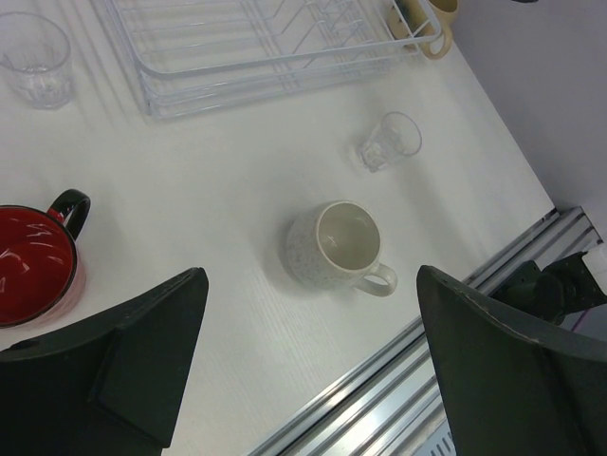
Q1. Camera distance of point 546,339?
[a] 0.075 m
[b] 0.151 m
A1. a

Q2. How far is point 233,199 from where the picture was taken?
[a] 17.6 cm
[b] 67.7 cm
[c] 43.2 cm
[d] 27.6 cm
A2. c

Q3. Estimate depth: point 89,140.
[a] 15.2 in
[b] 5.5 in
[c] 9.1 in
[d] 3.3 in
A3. a

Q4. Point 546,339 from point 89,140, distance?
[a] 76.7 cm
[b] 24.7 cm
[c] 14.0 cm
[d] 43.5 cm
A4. d

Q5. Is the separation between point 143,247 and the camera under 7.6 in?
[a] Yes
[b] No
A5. b

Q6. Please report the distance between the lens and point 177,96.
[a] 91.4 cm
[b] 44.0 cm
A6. b

